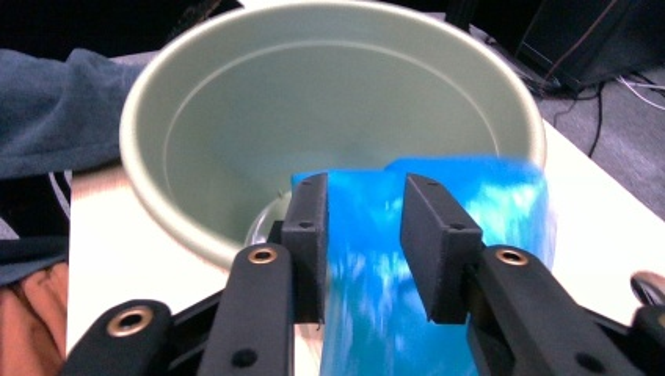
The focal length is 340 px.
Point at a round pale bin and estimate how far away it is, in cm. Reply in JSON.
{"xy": [306, 86], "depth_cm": 26.4}
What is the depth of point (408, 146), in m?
0.270
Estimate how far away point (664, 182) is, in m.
1.226
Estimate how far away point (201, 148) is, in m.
0.229
